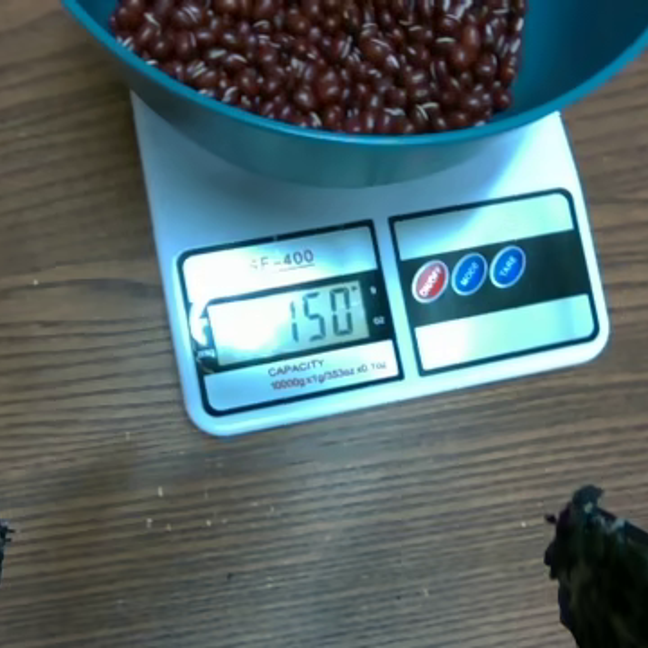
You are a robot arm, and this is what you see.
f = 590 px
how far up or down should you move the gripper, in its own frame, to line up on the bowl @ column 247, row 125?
Shift 5.7 centimeters up.
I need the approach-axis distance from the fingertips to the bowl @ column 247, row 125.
Roughly 5.3 centimeters ahead of the tips.
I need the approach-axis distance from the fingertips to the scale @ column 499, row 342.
Roughly 11.0 centimeters ahead of the tips.
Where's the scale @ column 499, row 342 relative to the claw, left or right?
Right, that's it.
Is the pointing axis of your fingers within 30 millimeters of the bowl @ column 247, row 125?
No
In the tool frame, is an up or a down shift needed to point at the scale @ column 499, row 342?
Shift down.
